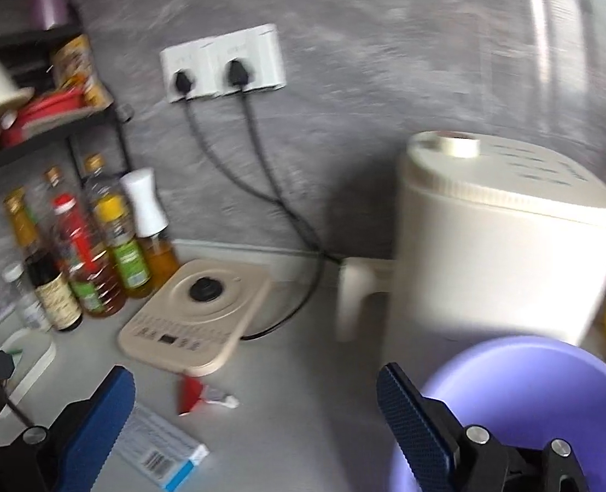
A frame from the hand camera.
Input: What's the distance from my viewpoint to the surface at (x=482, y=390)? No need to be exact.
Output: The camera is 19 cm from the surface at (x=482, y=390).
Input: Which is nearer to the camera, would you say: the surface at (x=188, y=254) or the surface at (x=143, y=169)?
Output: the surface at (x=143, y=169)
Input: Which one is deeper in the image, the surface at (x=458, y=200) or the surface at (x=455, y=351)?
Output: My answer is the surface at (x=455, y=351).
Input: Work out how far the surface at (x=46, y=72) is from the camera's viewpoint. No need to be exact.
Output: Looks like 43 cm.
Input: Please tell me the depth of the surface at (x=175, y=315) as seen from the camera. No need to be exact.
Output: I'd say 45 cm.
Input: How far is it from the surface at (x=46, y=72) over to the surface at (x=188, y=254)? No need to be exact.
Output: About 47 cm apart.
